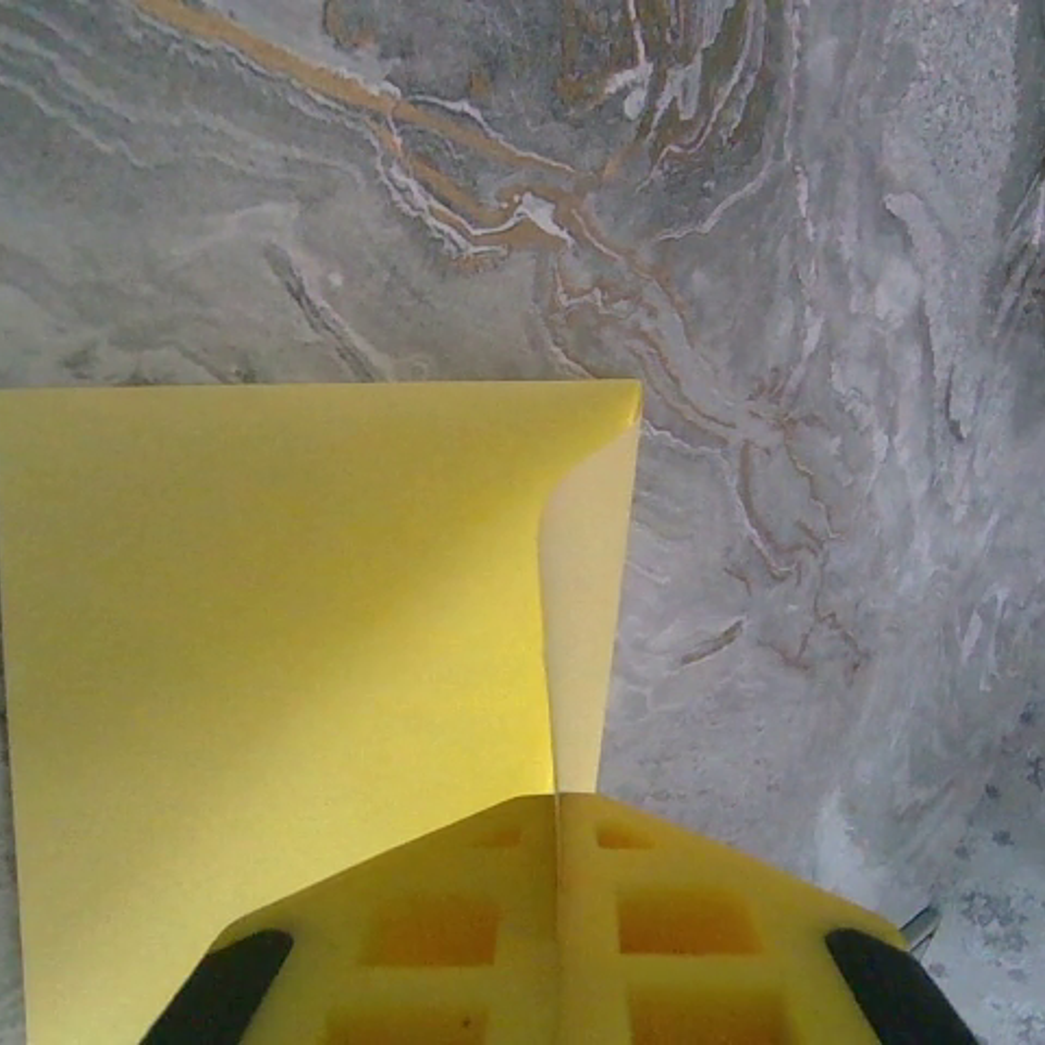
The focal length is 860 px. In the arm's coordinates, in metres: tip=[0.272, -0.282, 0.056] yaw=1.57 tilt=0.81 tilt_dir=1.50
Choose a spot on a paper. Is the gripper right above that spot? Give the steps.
Paper: at (305, 610)
Spot straight below the gripper: (351, 690)
Gap right in the picture ≈ -0.004 m
Gap up in the picture ≈ 0.014 m
Picture right, in the arm's axes = (cos(yaw), sin(yaw)) = (cos(1.57), sin(1.57)) = (0.001, 1.000)
Picture up, in the arm's axes = (-sin(yaw), cos(yaw)) = (-1.000, 0.001)
Move = gap right × picture right + gap up × picture up = -0.004 × (0.001, 1.000) + 0.014 × (-1.000, 0.001) = (-0.014, -0.004) m
Goal = tip + move = (0.272, -0.282) + (-0.014, -0.004) = (0.258, -0.286) m
Length of the move = √((-0.014)² + (-0.004)²) = 0.015 m
Lined up (within 0.02 m)? 0.015 < 0.02, so yes
